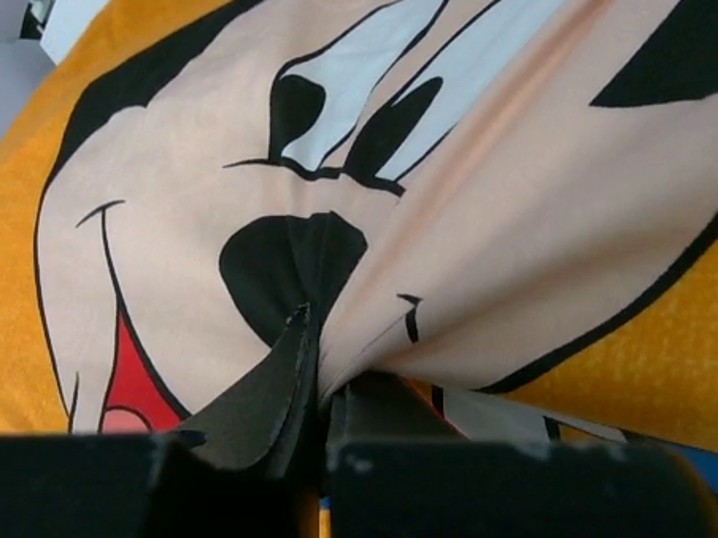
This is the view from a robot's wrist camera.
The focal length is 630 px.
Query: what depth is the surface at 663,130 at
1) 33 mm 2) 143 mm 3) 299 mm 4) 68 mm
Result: 2)
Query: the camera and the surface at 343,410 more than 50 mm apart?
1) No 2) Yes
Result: 2)
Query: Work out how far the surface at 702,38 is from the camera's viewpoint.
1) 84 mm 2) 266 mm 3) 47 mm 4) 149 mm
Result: 4)
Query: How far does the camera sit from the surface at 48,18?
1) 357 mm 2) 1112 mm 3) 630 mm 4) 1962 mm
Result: 3)
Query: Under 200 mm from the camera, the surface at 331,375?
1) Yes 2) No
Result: 1)
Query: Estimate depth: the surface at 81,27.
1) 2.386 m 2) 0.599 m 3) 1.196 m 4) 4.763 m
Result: 2)
